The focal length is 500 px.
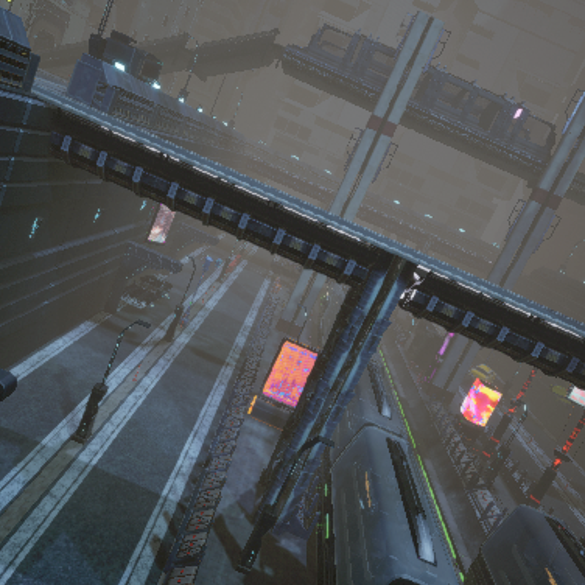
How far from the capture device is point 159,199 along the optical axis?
1747cm

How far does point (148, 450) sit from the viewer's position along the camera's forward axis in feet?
70.3

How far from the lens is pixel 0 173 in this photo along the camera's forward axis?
15.1 meters

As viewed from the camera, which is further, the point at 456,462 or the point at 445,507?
the point at 456,462

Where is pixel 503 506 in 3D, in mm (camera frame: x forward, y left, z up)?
(30667, -12461, -12610)

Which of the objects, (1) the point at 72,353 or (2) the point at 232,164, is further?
(2) the point at 232,164

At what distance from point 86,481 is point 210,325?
768 inches

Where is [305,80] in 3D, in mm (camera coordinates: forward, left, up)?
(41813, -1076, 18296)

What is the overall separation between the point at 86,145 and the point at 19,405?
1117 centimetres

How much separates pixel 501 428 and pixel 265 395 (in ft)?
56.6

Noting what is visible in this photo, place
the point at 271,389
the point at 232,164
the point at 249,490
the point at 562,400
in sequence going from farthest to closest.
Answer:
the point at 232,164 > the point at 562,400 > the point at 271,389 > the point at 249,490

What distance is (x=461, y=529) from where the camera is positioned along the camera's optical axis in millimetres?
27906

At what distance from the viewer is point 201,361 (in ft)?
102

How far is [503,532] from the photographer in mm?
21071

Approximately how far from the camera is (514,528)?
2101 cm

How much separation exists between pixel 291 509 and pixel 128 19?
6437 cm

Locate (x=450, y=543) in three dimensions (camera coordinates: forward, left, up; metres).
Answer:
(26.31, -7.98, -12.70)

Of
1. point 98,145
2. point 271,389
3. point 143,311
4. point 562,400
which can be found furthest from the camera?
point 562,400

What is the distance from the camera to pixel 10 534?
15235mm

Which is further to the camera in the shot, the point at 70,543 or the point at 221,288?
the point at 221,288

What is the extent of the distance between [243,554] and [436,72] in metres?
35.7

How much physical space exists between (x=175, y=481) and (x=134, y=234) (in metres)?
16.5

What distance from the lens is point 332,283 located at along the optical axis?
5068 cm
